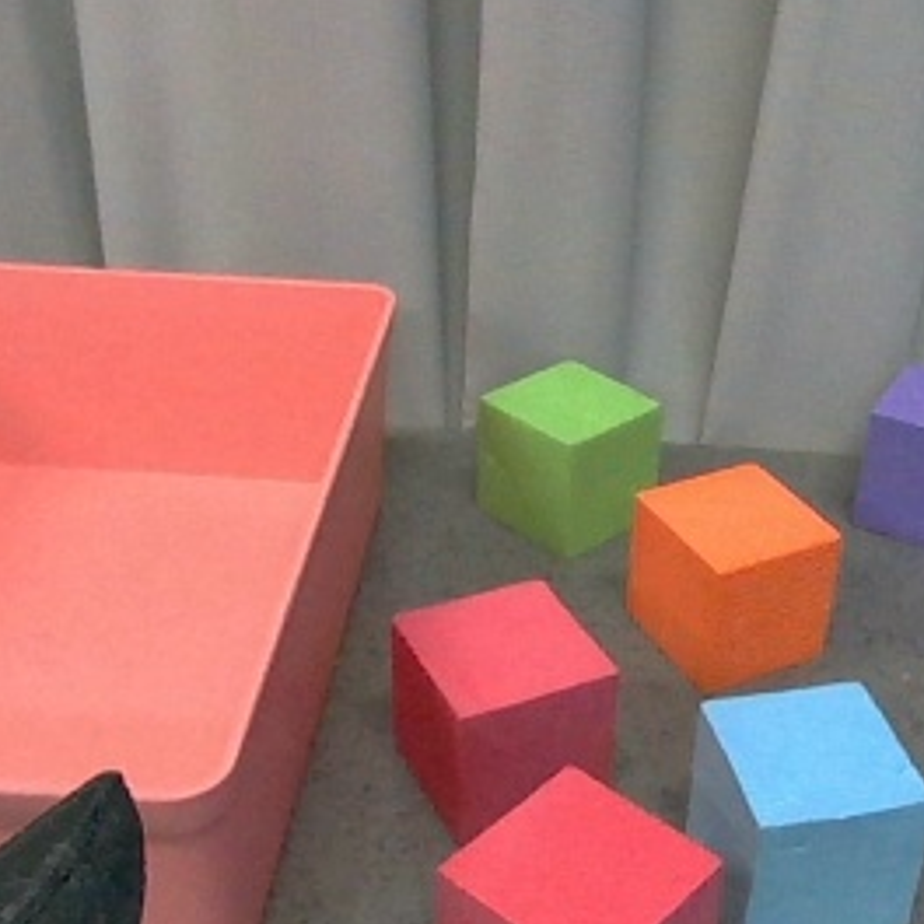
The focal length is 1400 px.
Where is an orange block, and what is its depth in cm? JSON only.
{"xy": [733, 572], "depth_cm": 52.9}
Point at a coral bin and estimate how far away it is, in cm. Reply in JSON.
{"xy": [8, 533], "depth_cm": 62.2}
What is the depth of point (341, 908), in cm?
45.9
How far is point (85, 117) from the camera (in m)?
0.679
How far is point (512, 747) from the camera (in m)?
0.468
